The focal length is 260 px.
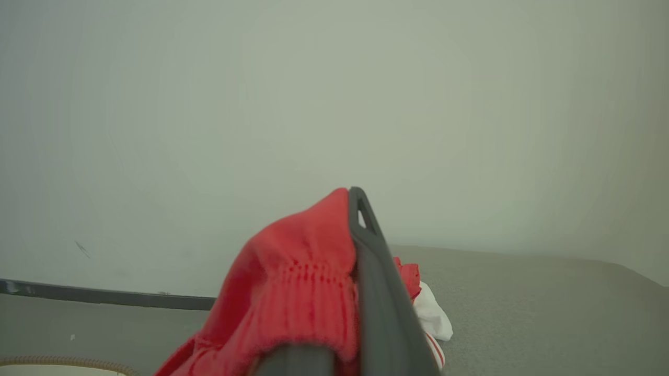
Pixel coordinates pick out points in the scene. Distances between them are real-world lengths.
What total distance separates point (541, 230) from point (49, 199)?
1.243 meters

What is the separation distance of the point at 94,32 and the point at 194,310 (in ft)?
2.165

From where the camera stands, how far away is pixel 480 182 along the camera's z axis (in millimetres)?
629

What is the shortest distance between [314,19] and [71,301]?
2.936ft

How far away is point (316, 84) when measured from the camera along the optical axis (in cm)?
51.0

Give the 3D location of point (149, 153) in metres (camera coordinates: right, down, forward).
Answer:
(-0.382, -0.072, 0.529)

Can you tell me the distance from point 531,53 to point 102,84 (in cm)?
87.0

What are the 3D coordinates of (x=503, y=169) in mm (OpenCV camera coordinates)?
(420, -45, 621)

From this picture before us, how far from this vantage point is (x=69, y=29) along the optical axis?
0.429 meters

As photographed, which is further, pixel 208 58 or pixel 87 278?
pixel 87 278

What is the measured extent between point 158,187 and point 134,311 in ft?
1.158

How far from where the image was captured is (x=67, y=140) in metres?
0.499

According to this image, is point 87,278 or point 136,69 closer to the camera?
point 136,69

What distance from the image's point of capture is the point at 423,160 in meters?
0.591

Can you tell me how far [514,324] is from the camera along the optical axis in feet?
1.120

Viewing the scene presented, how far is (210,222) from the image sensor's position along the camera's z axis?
0.602m

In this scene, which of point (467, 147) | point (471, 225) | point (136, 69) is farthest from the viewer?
point (471, 225)

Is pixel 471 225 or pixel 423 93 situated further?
pixel 471 225

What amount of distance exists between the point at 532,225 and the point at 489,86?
425 mm

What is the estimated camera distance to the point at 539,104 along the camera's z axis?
56.6cm

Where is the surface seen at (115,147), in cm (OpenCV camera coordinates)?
(-44.8, -8.3, 51.6)

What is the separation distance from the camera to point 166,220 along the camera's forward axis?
0.588 metres

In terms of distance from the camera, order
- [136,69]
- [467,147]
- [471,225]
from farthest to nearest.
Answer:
[471,225], [467,147], [136,69]
